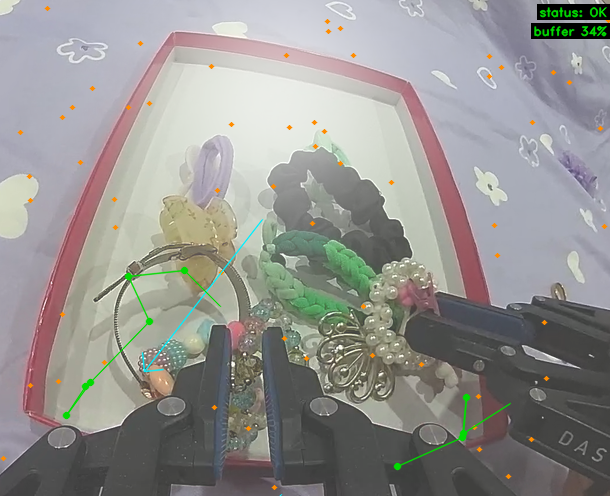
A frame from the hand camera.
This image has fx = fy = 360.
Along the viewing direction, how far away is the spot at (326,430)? around 7.4 cm
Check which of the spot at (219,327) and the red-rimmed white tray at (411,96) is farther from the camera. the red-rimmed white tray at (411,96)
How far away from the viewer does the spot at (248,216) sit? around 19.7 cm
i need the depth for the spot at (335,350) around 16.0 cm
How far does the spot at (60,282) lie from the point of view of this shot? around 12.3 cm
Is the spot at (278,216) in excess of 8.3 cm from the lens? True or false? true
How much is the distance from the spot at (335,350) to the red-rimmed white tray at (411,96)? around 23.3 cm
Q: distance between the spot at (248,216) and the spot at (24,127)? around 15.5 cm
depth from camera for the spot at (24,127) around 16.3 cm
